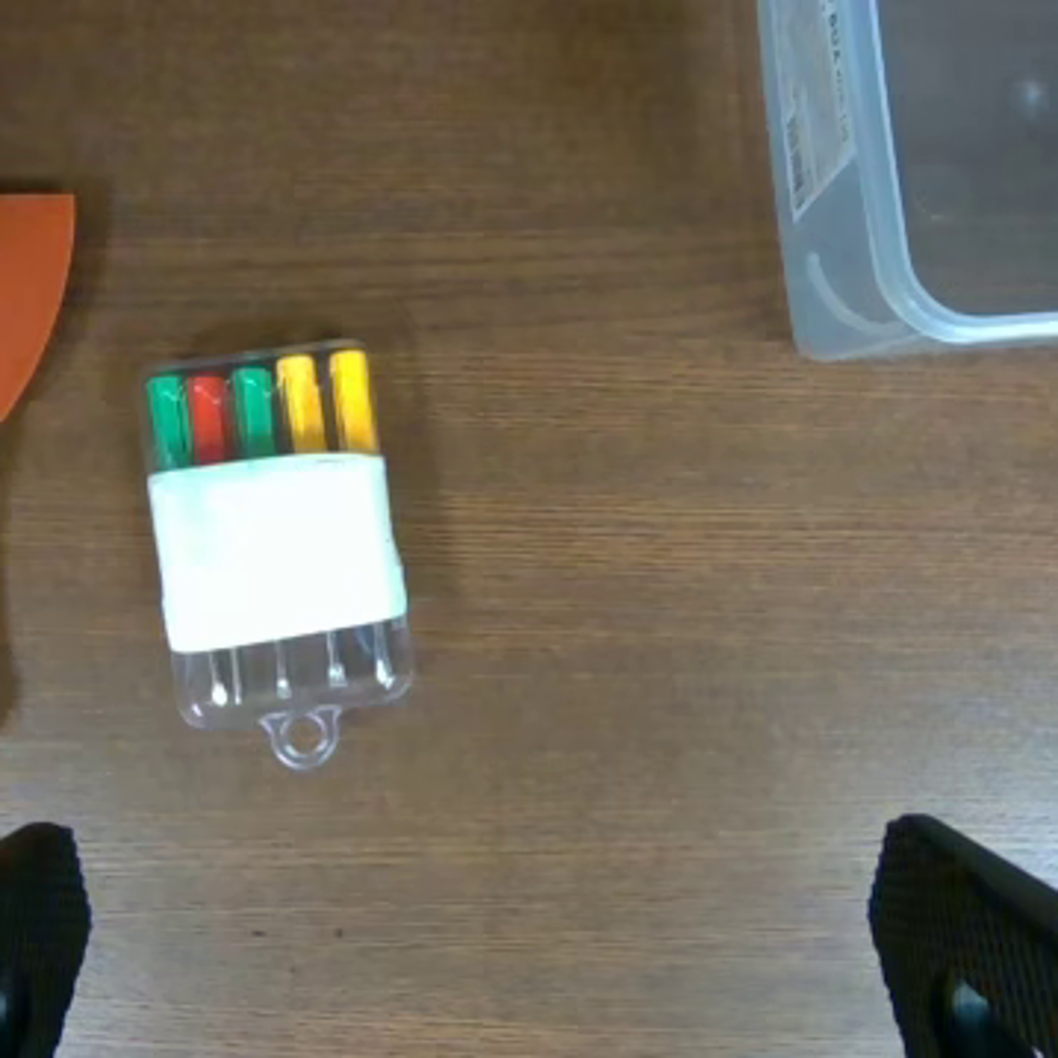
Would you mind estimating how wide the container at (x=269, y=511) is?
Approximately 6.8 centimeters.
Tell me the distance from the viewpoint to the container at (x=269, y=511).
Approximately 28.0 centimeters.
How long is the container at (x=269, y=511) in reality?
It's about 13.2 centimeters long.
